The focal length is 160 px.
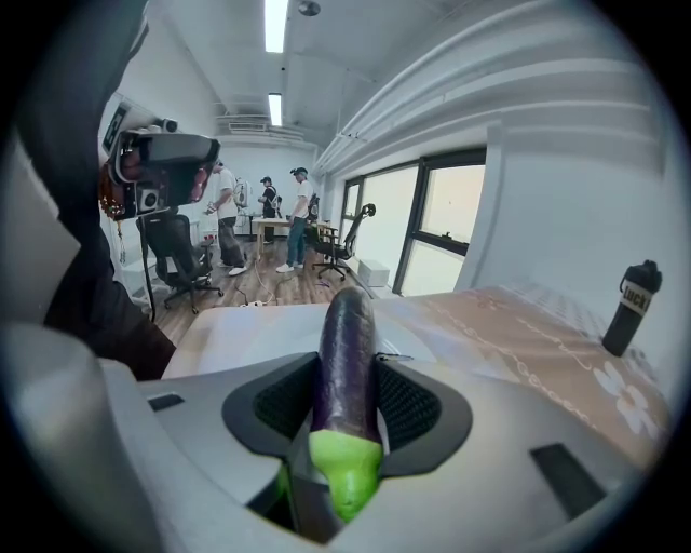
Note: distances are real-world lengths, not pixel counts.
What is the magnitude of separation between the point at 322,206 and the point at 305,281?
3090mm

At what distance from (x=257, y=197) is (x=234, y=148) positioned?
1.560 meters

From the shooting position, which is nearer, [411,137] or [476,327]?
[476,327]

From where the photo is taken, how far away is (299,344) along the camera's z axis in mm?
143

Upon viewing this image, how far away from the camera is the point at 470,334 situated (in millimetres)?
177

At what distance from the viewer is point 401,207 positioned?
2091mm

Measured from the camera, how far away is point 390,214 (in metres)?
2.333

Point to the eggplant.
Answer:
(346, 355)

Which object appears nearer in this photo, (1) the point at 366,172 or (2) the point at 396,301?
(2) the point at 396,301

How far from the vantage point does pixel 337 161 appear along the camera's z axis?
9.705 ft

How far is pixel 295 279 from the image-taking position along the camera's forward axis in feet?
7.685

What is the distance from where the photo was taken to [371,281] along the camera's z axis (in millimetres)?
2231

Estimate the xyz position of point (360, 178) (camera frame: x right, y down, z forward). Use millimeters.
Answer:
(278, -1973, 3138)

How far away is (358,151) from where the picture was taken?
2.301 m

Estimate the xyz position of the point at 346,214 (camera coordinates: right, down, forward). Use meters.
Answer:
(-0.018, -1.485, 3.998)

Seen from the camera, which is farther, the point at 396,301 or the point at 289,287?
the point at 289,287

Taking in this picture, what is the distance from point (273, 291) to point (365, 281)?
1.246 metres

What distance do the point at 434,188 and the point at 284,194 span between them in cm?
399.9
